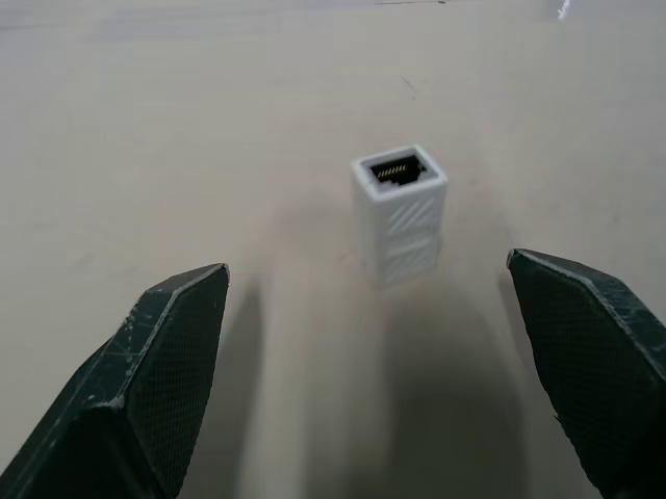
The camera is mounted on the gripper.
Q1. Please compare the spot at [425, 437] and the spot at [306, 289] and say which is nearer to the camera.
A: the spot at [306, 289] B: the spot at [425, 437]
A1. B

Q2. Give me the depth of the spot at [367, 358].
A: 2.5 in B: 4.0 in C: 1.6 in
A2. B

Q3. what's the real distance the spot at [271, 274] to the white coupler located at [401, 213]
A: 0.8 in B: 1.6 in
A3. B

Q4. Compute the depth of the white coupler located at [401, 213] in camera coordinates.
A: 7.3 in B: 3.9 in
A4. B

